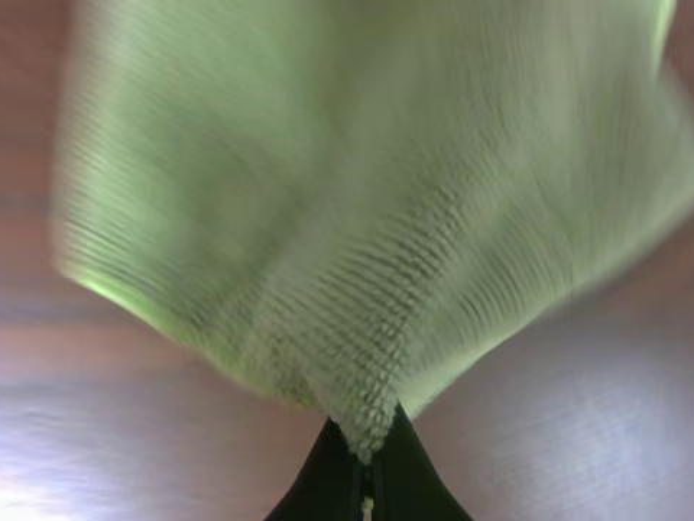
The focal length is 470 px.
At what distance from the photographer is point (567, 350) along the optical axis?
19.2 centimetres

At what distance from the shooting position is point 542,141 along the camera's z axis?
174 mm

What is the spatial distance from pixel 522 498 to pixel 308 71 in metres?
0.183

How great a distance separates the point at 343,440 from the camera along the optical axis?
0.239 feet

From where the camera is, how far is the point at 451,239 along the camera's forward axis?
0.163m

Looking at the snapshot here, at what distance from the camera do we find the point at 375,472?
0.213ft

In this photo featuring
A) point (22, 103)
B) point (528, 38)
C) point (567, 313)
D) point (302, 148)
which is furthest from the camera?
point (567, 313)

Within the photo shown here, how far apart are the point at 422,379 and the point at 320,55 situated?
0.114 meters

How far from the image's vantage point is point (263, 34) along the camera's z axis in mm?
135

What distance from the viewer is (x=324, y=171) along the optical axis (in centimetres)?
14.7

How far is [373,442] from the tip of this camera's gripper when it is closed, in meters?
0.023

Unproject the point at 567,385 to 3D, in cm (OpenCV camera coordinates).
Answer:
(9.3, 5.2, 19.4)

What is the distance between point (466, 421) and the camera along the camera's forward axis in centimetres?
17.6

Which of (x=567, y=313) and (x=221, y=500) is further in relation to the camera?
(x=567, y=313)

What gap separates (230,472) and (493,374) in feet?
0.330

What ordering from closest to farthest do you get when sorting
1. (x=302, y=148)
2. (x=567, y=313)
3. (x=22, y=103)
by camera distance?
(x=22, y=103), (x=302, y=148), (x=567, y=313)

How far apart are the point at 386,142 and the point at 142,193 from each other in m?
0.076

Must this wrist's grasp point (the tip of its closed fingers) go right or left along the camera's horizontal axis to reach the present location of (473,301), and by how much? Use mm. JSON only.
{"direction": "right", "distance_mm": 44}

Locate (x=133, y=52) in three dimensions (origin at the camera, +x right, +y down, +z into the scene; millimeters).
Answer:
(-56, -55, 125)

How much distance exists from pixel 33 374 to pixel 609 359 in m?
0.212

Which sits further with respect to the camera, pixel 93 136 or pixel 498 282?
pixel 498 282

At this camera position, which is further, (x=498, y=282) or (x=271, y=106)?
(x=498, y=282)

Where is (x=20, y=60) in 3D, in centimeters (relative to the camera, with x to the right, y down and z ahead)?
(-8.0, -4.9, 11.7)

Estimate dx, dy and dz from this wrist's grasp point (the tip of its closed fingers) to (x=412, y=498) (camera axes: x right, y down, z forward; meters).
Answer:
(0.006, -0.005, -0.038)

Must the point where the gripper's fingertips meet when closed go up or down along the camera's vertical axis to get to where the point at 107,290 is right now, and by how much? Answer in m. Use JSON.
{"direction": "up", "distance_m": 0.026}

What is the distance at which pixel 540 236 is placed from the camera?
0.585 feet

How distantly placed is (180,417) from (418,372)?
0.079 metres
